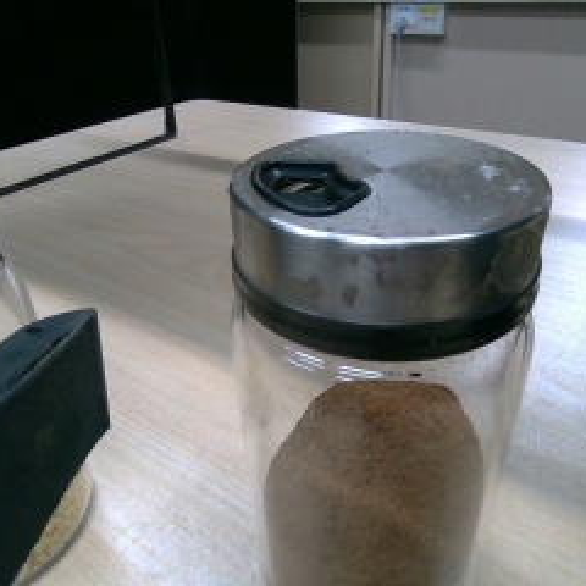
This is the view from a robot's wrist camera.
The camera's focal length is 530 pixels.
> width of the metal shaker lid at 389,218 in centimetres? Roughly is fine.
about 5 centimetres
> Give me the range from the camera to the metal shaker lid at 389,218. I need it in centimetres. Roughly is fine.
about 8 centimetres
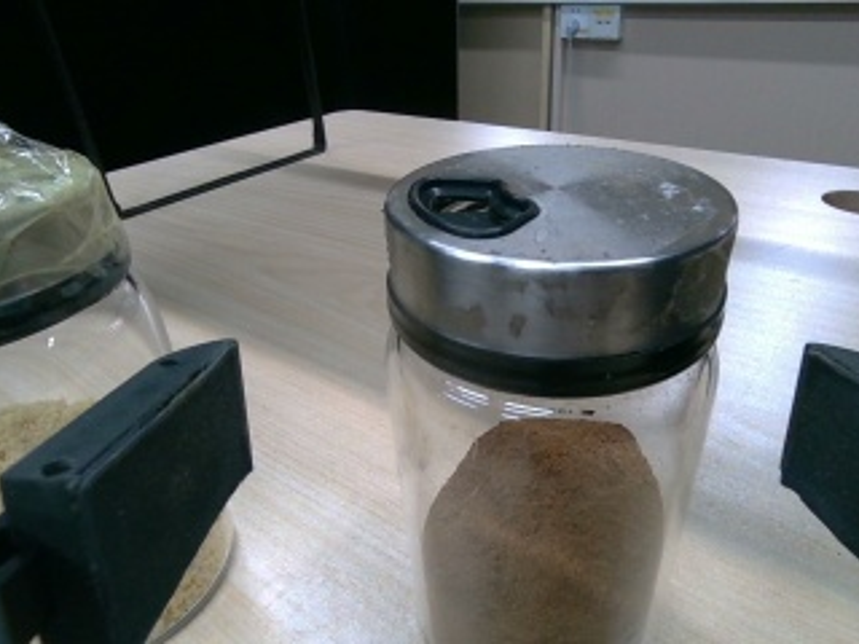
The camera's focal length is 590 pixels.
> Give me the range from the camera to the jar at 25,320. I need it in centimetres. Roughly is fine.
about 10 centimetres
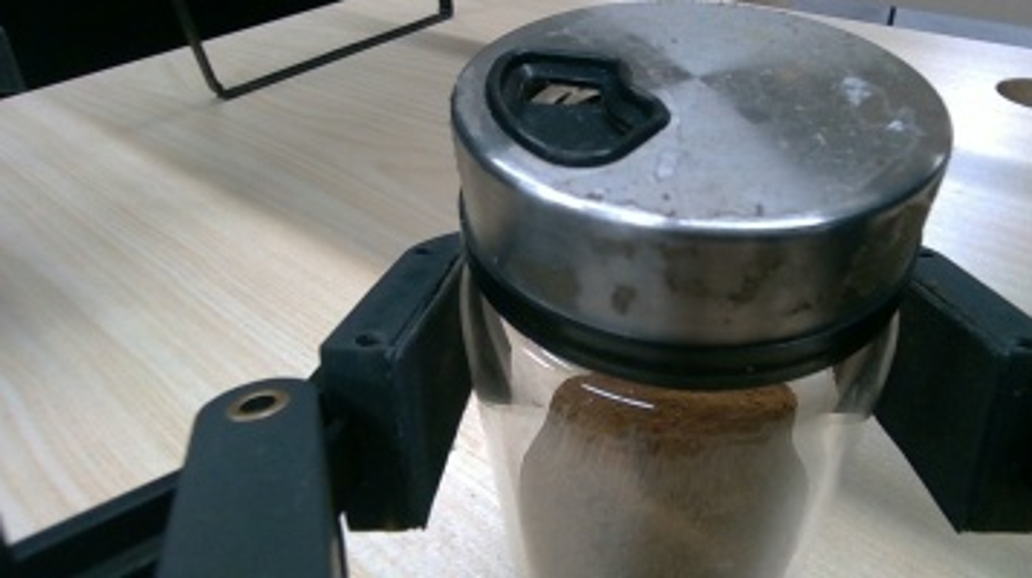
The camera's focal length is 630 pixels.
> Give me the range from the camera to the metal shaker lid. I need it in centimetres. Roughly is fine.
about 5 centimetres
